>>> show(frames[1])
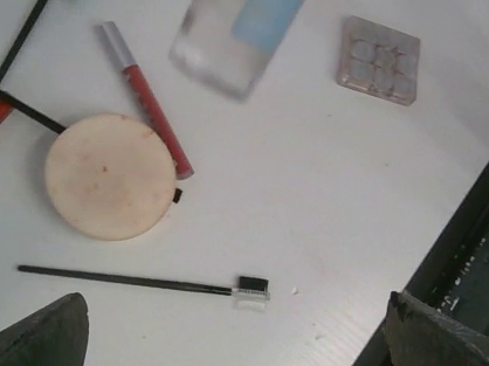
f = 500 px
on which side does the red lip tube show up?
left
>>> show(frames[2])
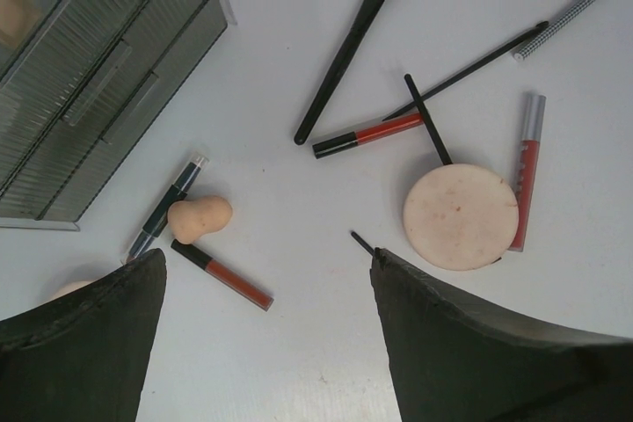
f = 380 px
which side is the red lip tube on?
right
